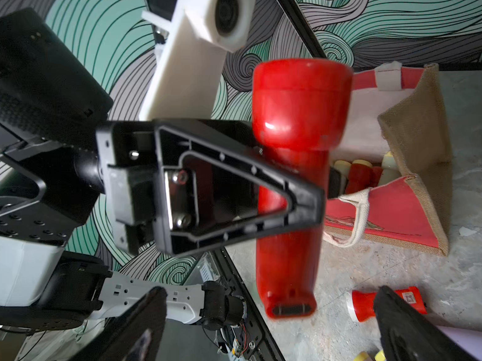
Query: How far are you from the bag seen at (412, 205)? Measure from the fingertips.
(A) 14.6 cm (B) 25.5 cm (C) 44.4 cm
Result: (B)
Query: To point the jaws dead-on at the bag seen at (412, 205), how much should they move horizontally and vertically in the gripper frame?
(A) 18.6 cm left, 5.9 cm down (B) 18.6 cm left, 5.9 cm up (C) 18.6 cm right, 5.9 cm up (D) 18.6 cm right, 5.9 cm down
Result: (D)
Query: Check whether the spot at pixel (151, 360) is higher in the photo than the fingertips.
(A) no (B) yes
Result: (A)
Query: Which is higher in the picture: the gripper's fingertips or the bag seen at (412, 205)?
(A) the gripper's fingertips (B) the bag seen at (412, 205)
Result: (B)
